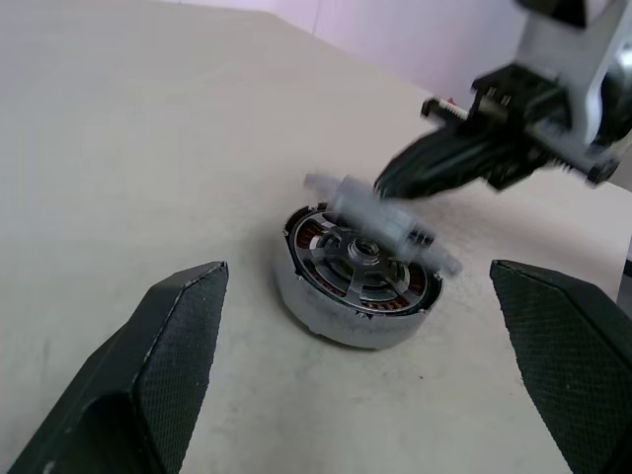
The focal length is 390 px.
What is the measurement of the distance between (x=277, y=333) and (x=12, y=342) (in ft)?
0.379

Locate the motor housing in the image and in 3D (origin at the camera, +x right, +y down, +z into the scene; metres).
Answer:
[355, 287], at (0.020, 0.024, 0.197)

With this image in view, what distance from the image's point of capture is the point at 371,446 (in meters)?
0.168

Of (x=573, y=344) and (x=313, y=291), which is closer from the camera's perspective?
(x=573, y=344)

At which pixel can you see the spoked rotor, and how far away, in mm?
(364, 261), 208 mm

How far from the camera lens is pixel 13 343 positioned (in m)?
0.161

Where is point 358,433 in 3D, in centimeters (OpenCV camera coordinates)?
(1.9, 8.5, 17.1)

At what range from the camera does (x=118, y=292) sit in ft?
0.631

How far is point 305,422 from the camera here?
168 mm

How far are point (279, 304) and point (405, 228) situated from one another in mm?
81

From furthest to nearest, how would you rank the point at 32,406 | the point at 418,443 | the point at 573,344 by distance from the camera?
1. the point at 418,443
2. the point at 32,406
3. the point at 573,344

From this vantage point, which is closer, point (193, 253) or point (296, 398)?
point (296, 398)

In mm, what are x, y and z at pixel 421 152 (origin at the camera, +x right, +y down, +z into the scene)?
(52, -44, 195)

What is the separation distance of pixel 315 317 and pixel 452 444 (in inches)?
3.39

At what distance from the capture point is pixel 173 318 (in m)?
0.069

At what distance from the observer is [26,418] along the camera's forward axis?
0.142m

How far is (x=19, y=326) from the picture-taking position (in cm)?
16.7

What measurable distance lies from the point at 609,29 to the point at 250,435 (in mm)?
230

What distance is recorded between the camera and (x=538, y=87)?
0.187 metres
